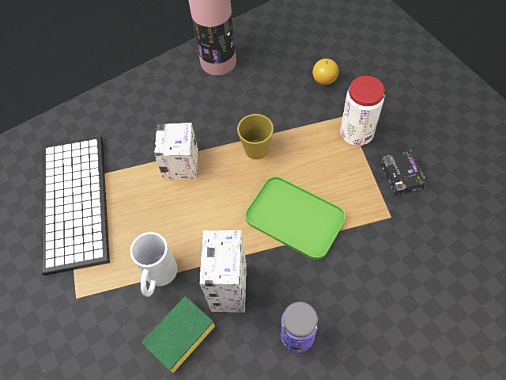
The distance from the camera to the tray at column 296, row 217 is 41.3 inches.
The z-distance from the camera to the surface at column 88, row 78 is 91.9 inches.
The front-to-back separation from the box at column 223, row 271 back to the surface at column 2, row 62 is 61.9 inches.
